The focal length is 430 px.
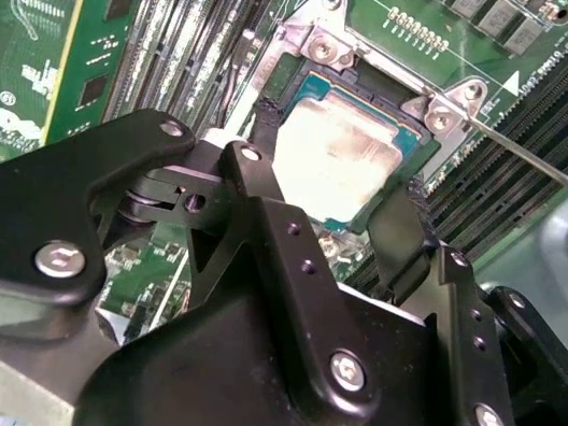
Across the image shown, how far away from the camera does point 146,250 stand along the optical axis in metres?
0.199

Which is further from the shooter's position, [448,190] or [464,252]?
[464,252]

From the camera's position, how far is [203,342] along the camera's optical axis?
64mm

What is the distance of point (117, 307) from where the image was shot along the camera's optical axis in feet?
0.748

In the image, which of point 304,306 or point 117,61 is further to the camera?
point 117,61

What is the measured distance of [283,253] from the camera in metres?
0.078

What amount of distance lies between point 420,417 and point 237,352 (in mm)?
33

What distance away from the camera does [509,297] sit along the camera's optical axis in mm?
111

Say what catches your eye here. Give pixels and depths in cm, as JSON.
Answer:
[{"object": "thin locking lever", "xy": [527, 155], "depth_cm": 11.4}, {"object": "cpu", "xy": [327, 143], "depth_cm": 14.6}]

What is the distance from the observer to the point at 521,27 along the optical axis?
0.119 m

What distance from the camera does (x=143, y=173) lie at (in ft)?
0.305

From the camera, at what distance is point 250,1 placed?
0.410ft

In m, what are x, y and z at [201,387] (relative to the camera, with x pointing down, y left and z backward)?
(0.023, 0.011, -0.058)

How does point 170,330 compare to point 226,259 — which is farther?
point 226,259

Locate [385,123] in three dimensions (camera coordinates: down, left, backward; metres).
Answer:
(-0.030, -0.034, -0.142)

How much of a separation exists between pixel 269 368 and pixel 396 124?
103mm

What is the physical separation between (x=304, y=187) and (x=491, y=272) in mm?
94

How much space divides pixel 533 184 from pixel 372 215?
0.063m
